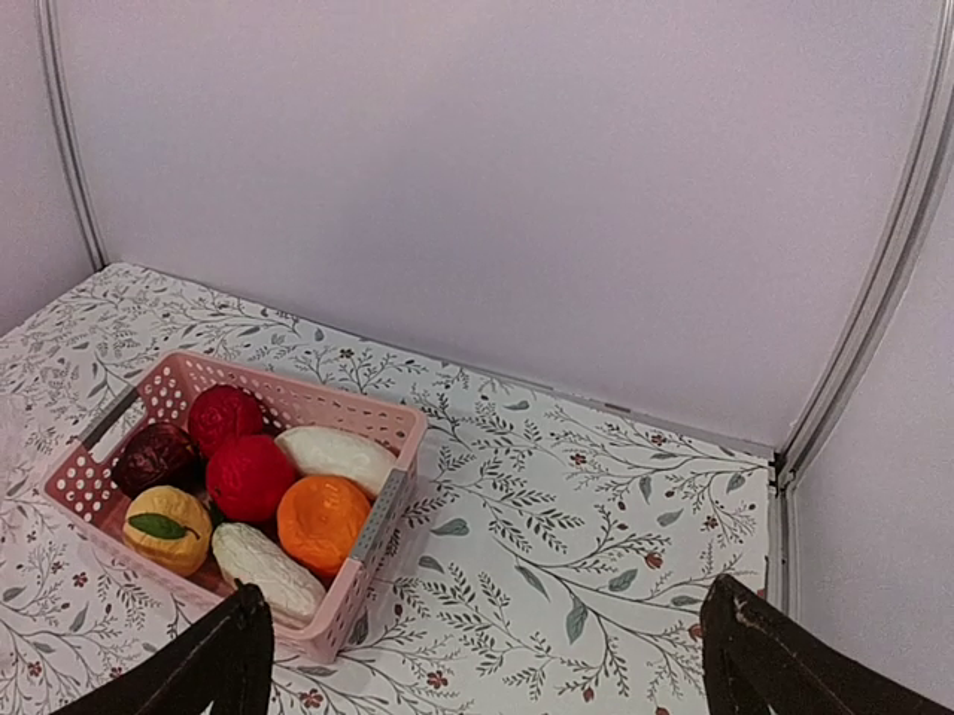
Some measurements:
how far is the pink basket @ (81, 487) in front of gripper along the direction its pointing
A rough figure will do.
About 20 cm.
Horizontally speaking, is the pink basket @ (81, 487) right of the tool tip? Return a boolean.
False
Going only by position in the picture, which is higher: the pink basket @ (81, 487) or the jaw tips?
In the picture, the pink basket @ (81, 487) appears higher than the jaw tips.
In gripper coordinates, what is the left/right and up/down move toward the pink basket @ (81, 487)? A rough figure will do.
It's 35 cm left and 17 cm down.
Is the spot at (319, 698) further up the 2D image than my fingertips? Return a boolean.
False.
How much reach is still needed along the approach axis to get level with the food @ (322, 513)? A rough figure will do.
Estimated 21 cm.
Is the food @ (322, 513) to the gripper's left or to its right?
Easy: left.
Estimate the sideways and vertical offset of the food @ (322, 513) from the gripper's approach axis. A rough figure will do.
You'd move 12 cm left and 17 cm down.
